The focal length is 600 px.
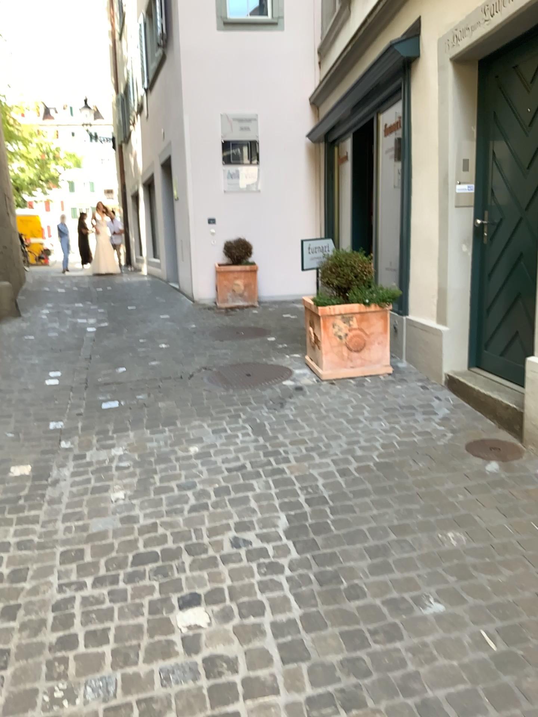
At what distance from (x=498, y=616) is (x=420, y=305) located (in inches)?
113

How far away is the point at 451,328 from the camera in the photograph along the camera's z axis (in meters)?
4.13

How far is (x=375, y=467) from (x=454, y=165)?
214cm

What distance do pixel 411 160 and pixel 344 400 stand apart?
6.31ft

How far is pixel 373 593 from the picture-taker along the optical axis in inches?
84.3

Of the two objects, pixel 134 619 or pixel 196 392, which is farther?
pixel 196 392

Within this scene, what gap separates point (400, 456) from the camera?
3168 mm

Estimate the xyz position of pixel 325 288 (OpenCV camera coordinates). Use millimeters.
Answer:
(420, -519, 4605)

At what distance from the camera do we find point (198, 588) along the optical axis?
221 centimetres

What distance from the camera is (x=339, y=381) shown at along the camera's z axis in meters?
4.49

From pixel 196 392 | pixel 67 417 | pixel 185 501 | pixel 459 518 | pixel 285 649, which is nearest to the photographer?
pixel 285 649

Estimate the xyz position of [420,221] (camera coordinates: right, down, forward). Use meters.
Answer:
(1.12, -1.01, 4.49)

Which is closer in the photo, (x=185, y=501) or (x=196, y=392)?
(x=185, y=501)

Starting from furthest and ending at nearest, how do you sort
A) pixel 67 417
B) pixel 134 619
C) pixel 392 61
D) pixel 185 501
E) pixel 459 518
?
pixel 392 61
pixel 67 417
pixel 185 501
pixel 459 518
pixel 134 619

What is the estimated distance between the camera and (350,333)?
4402 millimetres

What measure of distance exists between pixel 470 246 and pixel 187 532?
2687mm

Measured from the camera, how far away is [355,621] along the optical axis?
2.01m

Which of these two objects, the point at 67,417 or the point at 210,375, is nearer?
the point at 67,417

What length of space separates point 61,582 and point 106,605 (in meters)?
0.24

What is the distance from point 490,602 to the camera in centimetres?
207

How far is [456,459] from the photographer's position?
3104mm

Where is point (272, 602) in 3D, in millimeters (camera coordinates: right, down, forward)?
(6, 865, 2121)

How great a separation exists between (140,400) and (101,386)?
0.55 meters
